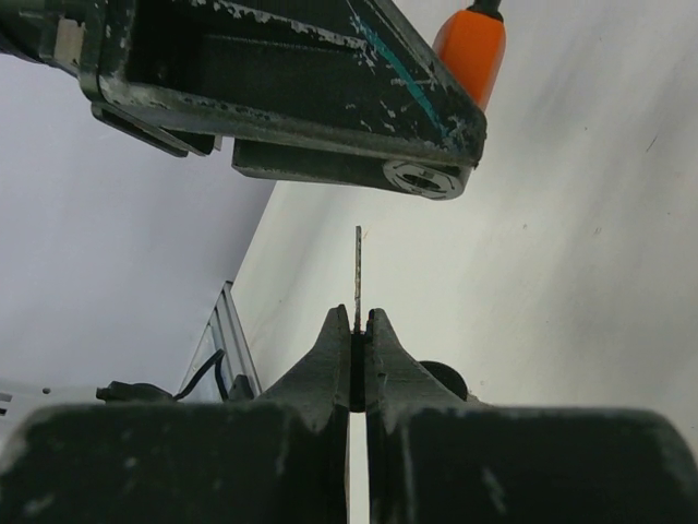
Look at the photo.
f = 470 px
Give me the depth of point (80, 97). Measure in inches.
The camera is 22 inches from point (80, 97).
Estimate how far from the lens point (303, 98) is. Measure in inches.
I'd estimate 4 inches.
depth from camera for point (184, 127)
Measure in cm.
Close to 11 centimetres.
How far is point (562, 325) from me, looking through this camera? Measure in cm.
The camera is 22 centimetres from point (562, 325).
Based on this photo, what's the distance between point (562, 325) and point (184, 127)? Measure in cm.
About 18 centimetres, straight-line.
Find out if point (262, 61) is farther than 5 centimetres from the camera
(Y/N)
Y
